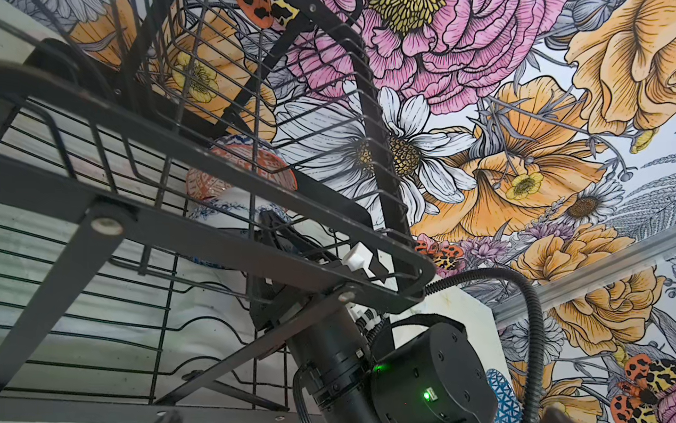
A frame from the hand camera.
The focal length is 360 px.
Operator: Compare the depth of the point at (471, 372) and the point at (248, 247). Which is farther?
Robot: The point at (471, 372)
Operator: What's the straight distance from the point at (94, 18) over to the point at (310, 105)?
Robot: Approx. 26.1 cm
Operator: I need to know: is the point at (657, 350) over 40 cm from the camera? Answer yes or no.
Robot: Yes
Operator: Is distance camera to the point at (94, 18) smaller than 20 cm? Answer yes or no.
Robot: No
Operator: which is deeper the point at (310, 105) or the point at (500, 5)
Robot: The point at (310, 105)
